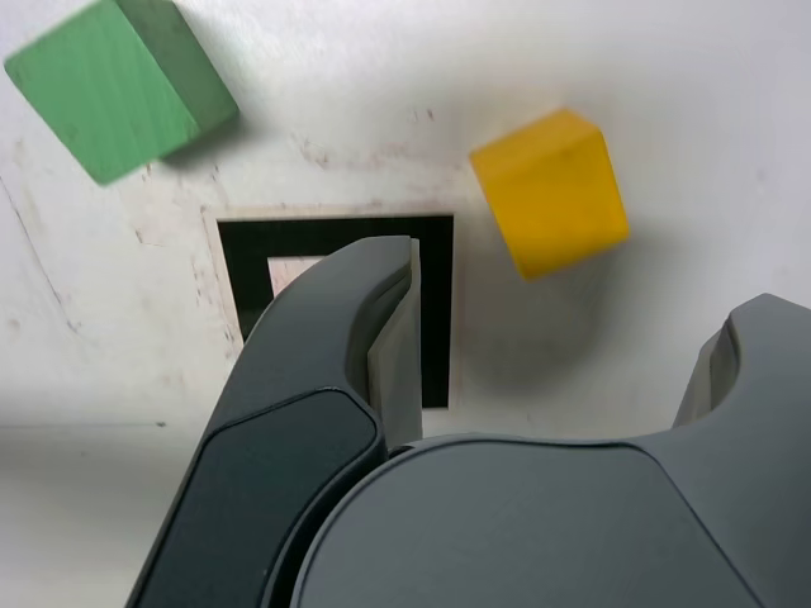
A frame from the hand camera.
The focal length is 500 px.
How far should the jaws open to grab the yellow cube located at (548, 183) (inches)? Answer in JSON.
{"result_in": 1.5}

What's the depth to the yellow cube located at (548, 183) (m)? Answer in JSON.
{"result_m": 0.160}

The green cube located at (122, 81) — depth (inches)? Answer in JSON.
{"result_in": 5.6}

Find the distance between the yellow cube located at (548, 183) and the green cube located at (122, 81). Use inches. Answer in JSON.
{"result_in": 5.2}

